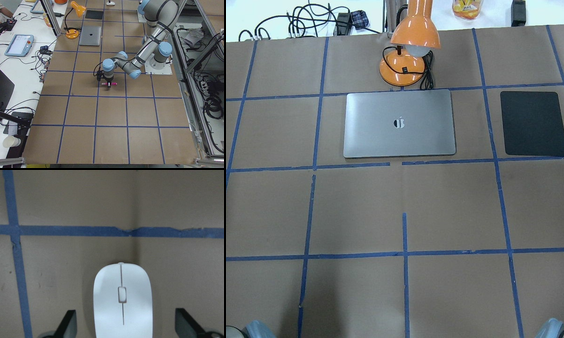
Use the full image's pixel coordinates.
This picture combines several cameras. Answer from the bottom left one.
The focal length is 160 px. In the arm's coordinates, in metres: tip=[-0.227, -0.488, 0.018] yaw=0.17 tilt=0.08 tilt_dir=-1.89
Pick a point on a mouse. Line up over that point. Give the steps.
Mouse: at (122, 301)
Spot straight below the gripper: (124, 312)
Gap right in the picture ≈ -0.002 m
Gap up in the picture ≈ 0.013 m
Picture right, in the arm's axes = (cos(yaw), sin(yaw)) = (cos(0.17), sin(0.17)) = (0.986, 0.169)
Picture up, in the arm's axes = (-sin(yaw), cos(yaw)) = (-0.169, 0.986)
Move = gap right × picture right + gap up × picture up = -0.002 × (0.986, 0.169) + 0.013 × (-0.169, 0.986) = (-0.004, 0.012) m
Target = tip + move = (-0.227, -0.488) + (-0.004, 0.012) = (-0.231, -0.476) m
Distance to move = √((-0.004)² + 0.012²) = 0.013 m
Lined up already (within 0.02 m)? 0.013 < 0.02, so yes
